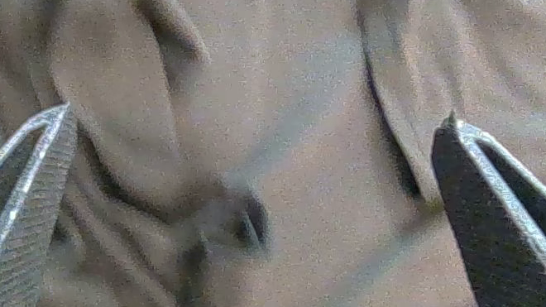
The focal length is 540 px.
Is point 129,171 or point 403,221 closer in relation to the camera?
point 129,171

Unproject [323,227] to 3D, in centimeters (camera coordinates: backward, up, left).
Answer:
(-23.6, -3.2, -2.0)

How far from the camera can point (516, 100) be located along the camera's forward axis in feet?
1.05

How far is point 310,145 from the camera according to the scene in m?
0.24

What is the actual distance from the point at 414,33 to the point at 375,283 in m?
0.12

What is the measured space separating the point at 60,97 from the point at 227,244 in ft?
0.28

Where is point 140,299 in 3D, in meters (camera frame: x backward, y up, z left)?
(-0.190, -0.053, 0.048)

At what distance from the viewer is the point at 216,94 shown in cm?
22.1

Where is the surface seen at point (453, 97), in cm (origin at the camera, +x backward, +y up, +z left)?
(-29.3, 3.0, -9.3)

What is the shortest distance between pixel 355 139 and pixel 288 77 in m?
0.04

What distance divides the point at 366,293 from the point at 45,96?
0.16 meters

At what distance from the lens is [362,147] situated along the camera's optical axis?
257mm

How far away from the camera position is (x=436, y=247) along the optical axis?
0.888 feet

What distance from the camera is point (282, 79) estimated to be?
0.785 ft

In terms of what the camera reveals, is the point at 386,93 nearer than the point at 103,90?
No

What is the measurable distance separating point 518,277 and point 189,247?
0.13 metres

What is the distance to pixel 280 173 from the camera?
0.23 metres

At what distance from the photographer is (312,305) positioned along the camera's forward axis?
8.93 inches

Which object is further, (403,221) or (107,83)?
(403,221)

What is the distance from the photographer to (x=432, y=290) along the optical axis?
0.27 metres

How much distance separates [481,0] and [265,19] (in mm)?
139
